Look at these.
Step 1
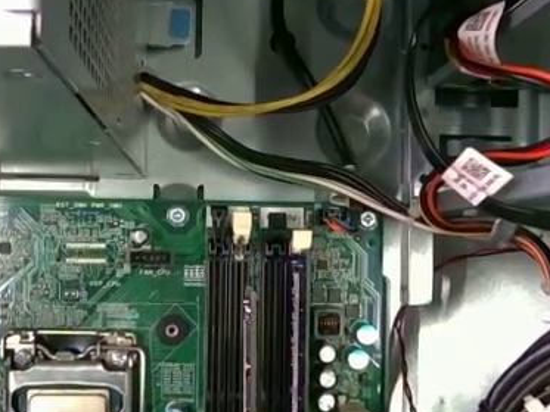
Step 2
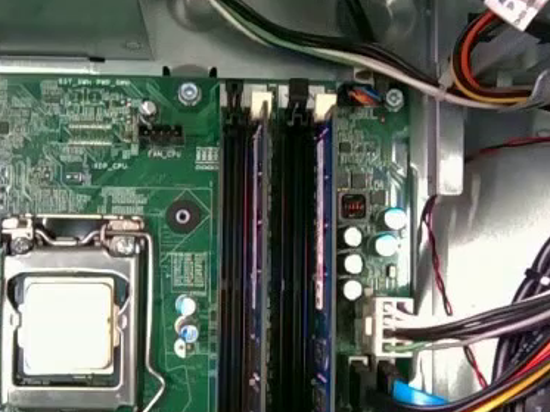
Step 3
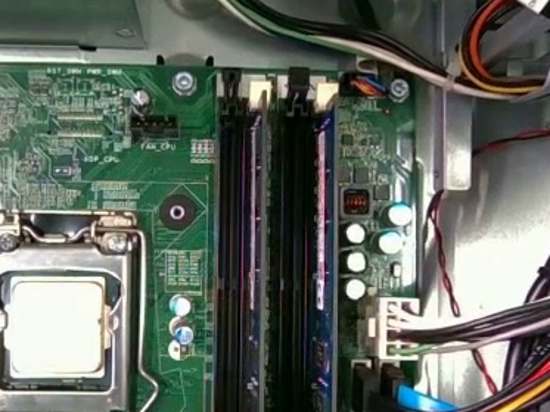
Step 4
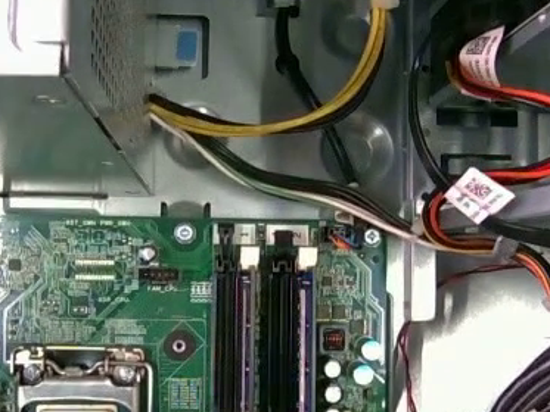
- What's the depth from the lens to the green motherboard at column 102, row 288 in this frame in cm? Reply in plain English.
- 21.8 cm from the camera.
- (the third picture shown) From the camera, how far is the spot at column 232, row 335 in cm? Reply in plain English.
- The spot at column 232, row 335 sits about 18.9 cm away.
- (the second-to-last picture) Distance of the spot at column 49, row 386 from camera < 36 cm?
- yep
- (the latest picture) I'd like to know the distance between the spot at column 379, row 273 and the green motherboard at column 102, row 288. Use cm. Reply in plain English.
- Close to 10.8 cm.
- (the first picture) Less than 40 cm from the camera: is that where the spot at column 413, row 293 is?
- yep
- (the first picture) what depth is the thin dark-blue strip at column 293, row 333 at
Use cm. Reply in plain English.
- I'd estimate 20.7 cm.
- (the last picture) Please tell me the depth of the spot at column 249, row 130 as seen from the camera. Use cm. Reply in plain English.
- That's 20.0 cm.
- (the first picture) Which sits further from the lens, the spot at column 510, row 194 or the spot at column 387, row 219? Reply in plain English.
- The more distant is the spot at column 387, row 219.
